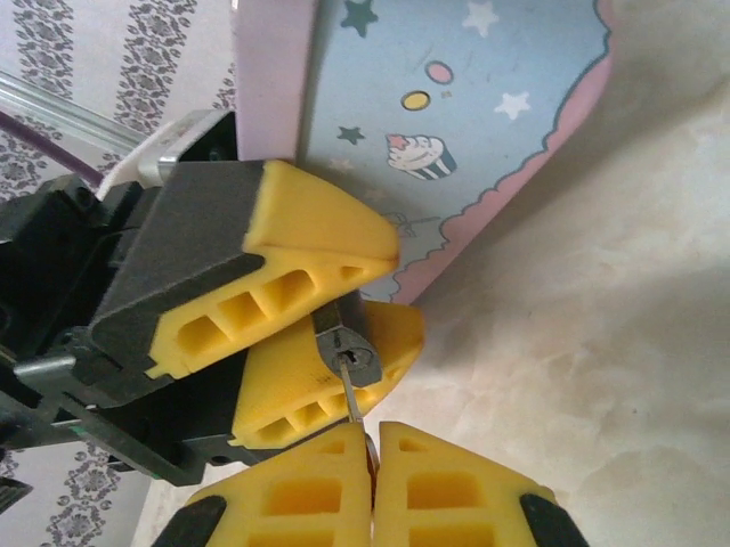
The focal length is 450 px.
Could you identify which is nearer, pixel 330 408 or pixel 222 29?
pixel 330 408

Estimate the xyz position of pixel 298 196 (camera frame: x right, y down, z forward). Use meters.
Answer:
(-0.016, -0.020, 0.108)

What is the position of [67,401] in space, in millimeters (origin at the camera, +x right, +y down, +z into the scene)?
(-69, 29, 104)

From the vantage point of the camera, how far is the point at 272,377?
0.133m

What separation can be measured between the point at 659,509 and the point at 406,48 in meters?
0.120

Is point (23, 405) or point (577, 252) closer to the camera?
point (23, 405)

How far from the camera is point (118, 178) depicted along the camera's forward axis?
0.521 ft

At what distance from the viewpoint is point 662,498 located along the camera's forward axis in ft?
0.351

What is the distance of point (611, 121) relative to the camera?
6.24 inches

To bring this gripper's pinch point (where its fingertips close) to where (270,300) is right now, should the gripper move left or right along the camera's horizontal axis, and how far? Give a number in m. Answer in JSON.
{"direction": "left", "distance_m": 0.023}

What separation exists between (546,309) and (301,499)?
0.113 metres

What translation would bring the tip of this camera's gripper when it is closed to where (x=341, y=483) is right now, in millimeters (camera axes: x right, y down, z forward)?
(-4, -4, -25)

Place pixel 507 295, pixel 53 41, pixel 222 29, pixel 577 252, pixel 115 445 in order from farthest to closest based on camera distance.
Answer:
pixel 53 41 > pixel 222 29 > pixel 507 295 > pixel 577 252 > pixel 115 445

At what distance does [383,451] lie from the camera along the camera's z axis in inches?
3.03

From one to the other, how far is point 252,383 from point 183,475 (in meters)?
0.035

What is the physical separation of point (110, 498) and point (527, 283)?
742 mm

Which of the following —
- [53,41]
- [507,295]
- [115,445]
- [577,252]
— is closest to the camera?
[115,445]

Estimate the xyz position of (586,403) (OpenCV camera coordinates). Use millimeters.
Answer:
(65, 37, 131)

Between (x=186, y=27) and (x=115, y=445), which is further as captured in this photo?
(x=186, y=27)

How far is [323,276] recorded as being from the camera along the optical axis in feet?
0.342

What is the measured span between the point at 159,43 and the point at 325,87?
64.3cm

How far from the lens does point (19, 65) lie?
2.250 feet

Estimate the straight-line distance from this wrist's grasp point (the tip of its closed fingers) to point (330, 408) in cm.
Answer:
4.2

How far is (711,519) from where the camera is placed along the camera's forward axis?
98 millimetres

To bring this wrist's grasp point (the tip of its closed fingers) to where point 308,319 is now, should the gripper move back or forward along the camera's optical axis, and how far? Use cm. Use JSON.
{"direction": "forward", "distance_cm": 4.6}

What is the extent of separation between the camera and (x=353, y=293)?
4.67 inches

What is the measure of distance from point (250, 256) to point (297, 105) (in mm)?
36
